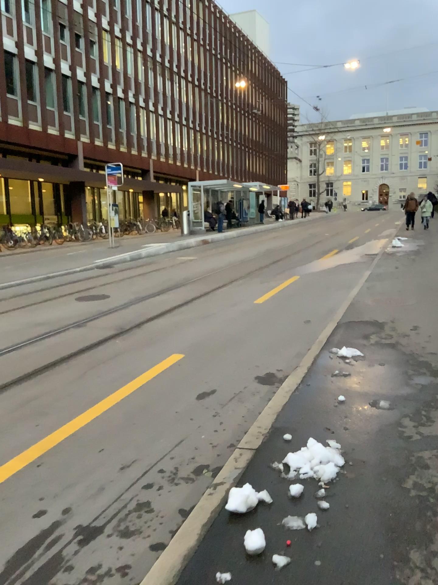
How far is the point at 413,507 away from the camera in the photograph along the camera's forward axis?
2389 millimetres

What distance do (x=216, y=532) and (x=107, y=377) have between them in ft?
9.08

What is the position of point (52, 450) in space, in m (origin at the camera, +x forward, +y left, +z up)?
(3.37, 1.15, -1.14)

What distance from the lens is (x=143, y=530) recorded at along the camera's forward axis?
2.52 meters

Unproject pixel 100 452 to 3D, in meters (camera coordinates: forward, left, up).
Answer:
(3.32, 0.80, -1.14)

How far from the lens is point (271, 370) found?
4.78 m

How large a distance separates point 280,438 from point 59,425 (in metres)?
1.75

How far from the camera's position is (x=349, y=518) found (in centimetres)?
234

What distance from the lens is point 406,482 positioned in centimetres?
259

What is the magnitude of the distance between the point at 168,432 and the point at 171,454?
355 millimetres

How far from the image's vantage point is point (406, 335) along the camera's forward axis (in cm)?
497

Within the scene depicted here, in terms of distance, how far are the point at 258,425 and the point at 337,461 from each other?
78 centimetres

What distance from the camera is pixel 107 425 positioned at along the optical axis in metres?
3.76

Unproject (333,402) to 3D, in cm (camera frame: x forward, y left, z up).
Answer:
(371, -88, -88)

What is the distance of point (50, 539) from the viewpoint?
2.48m

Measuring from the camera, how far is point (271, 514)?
2400 mm
